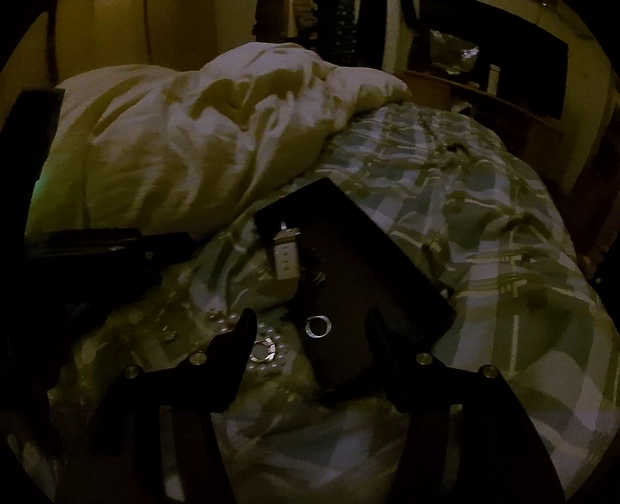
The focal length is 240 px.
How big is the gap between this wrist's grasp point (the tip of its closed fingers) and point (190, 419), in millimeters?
88

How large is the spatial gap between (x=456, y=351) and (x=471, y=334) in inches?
0.59

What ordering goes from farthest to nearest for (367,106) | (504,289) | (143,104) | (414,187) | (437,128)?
(367,106), (437,128), (414,187), (143,104), (504,289)

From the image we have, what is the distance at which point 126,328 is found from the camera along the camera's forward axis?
20.0 centimetres

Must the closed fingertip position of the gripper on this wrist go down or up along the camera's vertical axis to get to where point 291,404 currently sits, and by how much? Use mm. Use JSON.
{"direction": "down", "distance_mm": 82}

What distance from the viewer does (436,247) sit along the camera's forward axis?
20.5 centimetres

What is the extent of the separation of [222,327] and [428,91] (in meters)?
1.649

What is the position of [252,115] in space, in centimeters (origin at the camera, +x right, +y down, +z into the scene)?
(-8.6, -20.0, 30.6)

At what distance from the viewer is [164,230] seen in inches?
8.81

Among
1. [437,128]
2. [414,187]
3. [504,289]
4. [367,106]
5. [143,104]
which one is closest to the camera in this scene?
[504,289]

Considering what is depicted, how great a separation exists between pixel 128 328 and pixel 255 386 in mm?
167

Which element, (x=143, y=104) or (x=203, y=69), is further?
(x=203, y=69)

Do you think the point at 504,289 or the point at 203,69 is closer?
the point at 504,289

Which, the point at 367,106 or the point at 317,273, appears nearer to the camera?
the point at 317,273

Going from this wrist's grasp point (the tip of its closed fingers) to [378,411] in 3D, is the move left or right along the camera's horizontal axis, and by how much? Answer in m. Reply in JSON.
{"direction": "right", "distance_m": 0.047}

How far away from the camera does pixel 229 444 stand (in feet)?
0.436

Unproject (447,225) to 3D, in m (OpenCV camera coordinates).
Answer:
(0.142, -0.025, 0.215)

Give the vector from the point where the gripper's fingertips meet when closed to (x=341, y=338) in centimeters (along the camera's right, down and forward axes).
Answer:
(2.6, 3.7, 5.8)

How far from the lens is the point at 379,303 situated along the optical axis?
0.653ft

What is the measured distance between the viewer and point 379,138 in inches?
17.36

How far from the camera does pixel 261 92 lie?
308 mm

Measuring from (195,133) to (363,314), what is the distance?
27.1cm

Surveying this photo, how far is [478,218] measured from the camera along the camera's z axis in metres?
0.213

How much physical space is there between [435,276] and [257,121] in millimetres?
304

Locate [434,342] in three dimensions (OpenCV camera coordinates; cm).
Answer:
(8.1, 6.0, 13.0)

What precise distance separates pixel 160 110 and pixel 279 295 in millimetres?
258

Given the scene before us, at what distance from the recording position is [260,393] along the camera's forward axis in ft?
0.535
